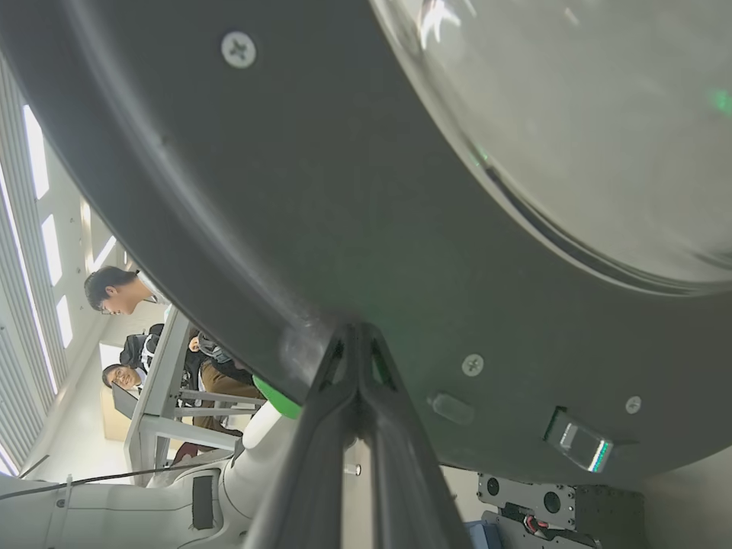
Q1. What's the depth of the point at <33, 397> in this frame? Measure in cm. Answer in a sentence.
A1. Along the camera's viewing axis, the point at <33, 397> is 234.6 centimeters out.

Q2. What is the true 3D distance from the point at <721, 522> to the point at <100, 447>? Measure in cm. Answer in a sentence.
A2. The real-world distance between the point at <721, 522> and the point at <100, 447> is approximately 319.5 centimeters.

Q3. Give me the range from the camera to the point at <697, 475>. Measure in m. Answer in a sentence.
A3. In this image, the depth of the point at <697, 475> is roughly 0.440 meters.

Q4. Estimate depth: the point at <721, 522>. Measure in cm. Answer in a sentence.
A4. In this image, the depth of the point at <721, 522> is roughly 40.2 centimeters.

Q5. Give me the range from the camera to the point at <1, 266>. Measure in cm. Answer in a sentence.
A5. The point at <1, 266> appears at a camera distance of 208.8 centimeters.

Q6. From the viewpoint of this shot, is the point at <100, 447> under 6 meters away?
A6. Yes.

